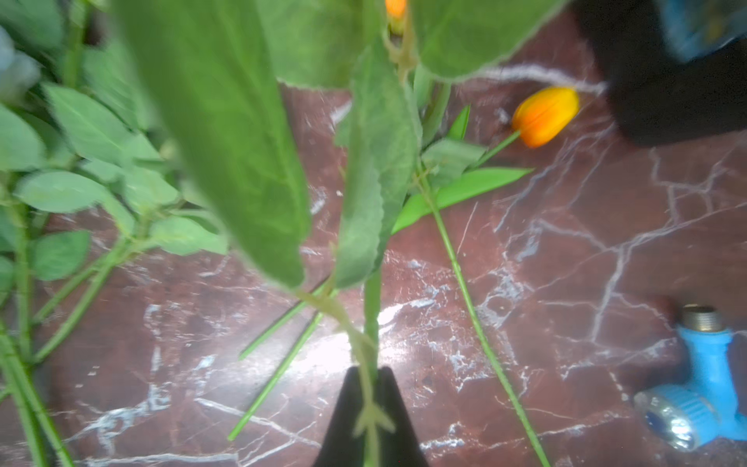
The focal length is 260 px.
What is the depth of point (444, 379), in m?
0.234
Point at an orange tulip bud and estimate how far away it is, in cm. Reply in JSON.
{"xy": [548, 111], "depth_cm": 20.0}
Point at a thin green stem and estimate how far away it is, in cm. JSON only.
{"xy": [429, 197], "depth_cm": 21.5}
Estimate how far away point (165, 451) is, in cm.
23.5
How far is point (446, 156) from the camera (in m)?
0.205
